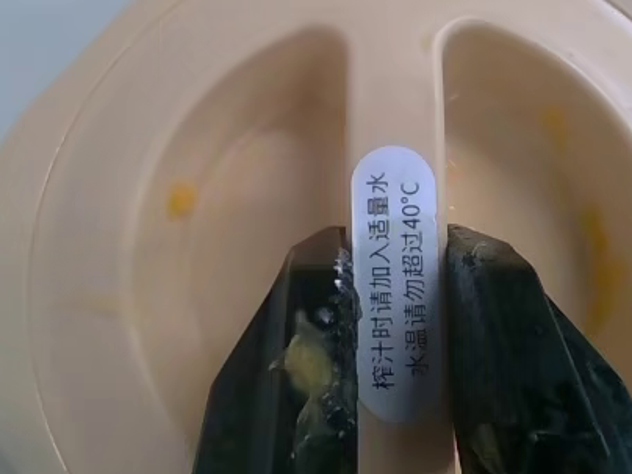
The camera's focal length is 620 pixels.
Depth to point (310, 183), please.
Answer: 12.1 cm
Depth to point (612, 369), please.
Answer: 6.6 cm
Depth to point (116, 302), please.
Answer: 10.2 cm
Depth to point (496, 294), please.
Answer: 7.4 cm
Depth to point (377, 326), please.
Answer: 8.7 cm
Depth to point (543, 213), please.
Answer: 11.9 cm
How far do you reckon point (202, 308) is from point (496, 294)?
Answer: 5.8 cm
